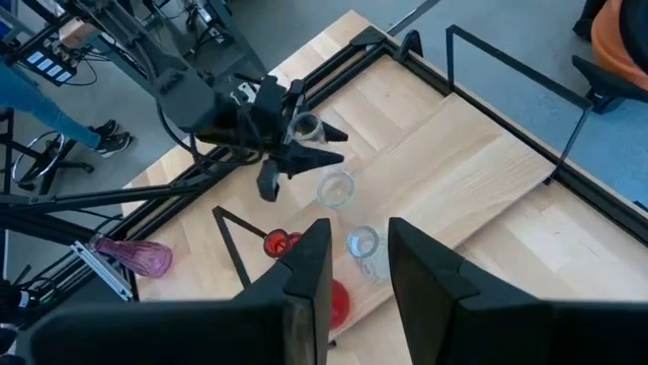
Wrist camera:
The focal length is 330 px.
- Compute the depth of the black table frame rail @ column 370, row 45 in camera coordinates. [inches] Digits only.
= 28.6
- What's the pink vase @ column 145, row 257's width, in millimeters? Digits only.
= 50
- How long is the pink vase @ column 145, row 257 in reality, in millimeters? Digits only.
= 135
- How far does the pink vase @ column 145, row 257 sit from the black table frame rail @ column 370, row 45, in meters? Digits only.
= 0.642
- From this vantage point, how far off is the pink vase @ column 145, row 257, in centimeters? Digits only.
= 63.7
